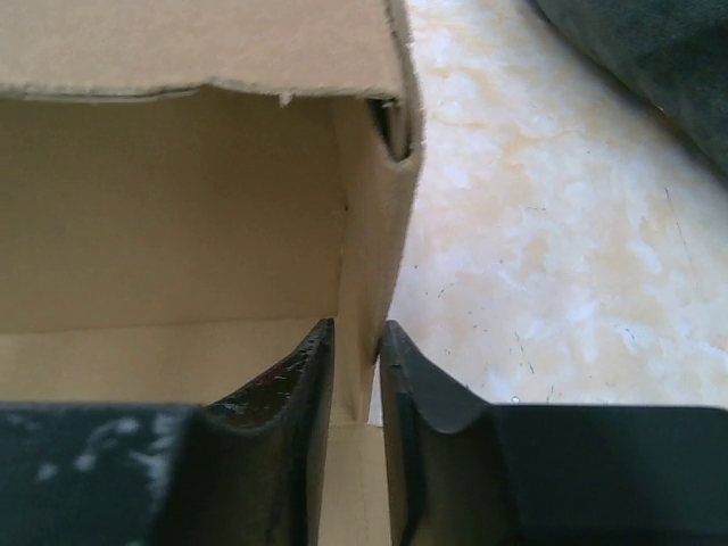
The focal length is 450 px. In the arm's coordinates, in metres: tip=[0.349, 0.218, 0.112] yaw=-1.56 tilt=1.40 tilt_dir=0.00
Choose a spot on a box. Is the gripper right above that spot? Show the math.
Box: pixel (269, 211)
Going straight down, the gripper lands at: (350, 402)
Error right in the image ~ -0.032 m
Error up in the image ~ 0.048 m
Image right, in the arm's axes = (cos(yaw), sin(yaw)) = (cos(-1.56), sin(-1.56)) = (0.011, -1.000)
Image up, in the arm's axes = (-sin(yaw), cos(yaw)) = (1.000, 0.011)
Move = error right * image right + error up * image up = -0.032 * (0.011, -1.000) + 0.048 * (1.000, 0.011) = (0.048, 0.033) m
New position = tip + move = (0.349, 0.218) + (0.048, 0.033) = (0.397, 0.251) m
Length of the move = sqrt(0.048**2 + 0.033**2) = 0.058 m
Lined up (within 0.02 m)? 0.058 >= 0.02, so no
